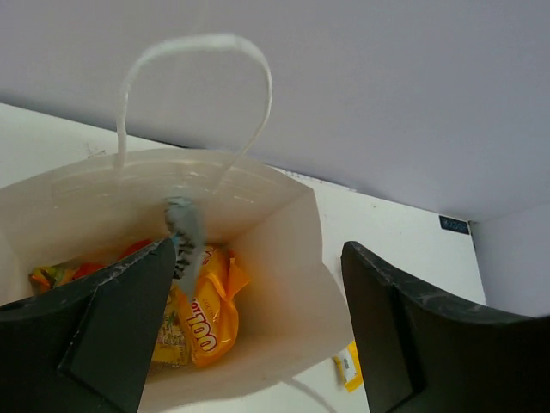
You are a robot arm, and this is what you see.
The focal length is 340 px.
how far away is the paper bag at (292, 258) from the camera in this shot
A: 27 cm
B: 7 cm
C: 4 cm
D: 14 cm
A: 27 cm
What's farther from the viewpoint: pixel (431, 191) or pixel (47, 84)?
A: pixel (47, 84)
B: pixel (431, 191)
B: pixel (431, 191)
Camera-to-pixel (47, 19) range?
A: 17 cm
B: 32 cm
B: 32 cm
